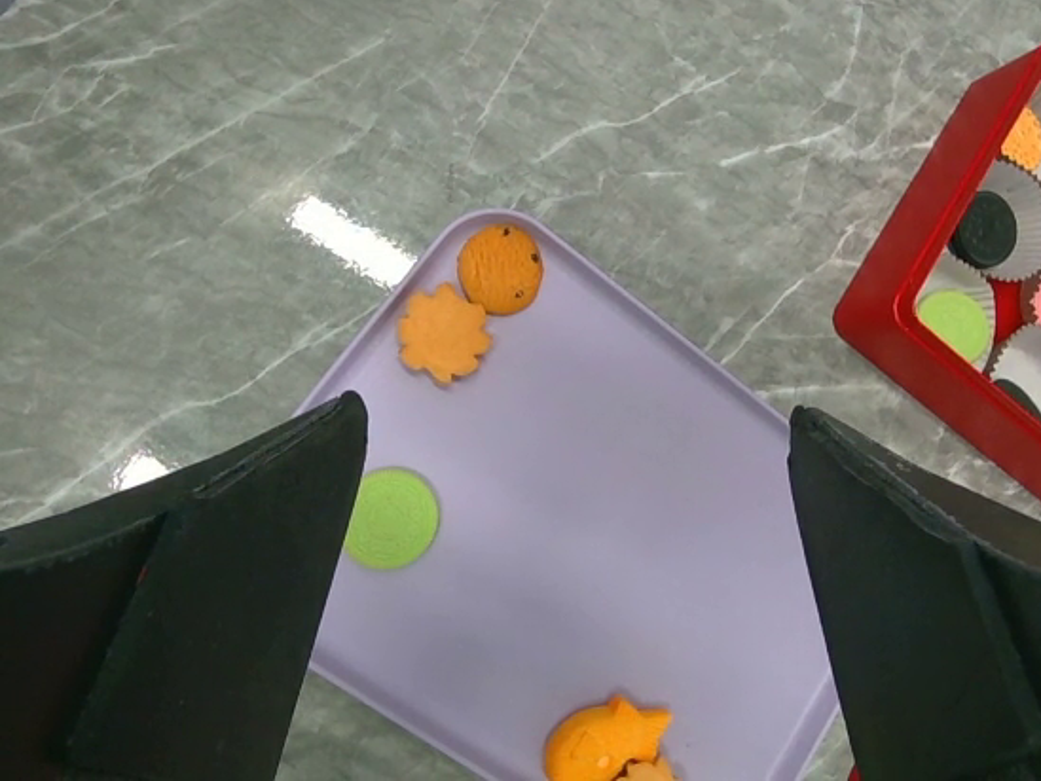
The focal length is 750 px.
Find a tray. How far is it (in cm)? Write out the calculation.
Pixel: (624, 518)
Edges: (429, 743), (724, 372)
Size in the image = √((724 − 429)² + (743 − 372)²) = 474 px
Real size ≈ 22.5 cm
Depth = focal length × real size ÷ size in the image = 750 × 22.5 ÷ 474 = 35.6 cm
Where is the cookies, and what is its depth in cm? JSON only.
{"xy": [444, 332], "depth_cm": 34.4}
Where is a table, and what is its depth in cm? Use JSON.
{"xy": [624, 42], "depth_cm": 39.6}
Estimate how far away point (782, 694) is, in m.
0.384
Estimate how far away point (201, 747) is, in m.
0.091
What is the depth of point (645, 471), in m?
0.375
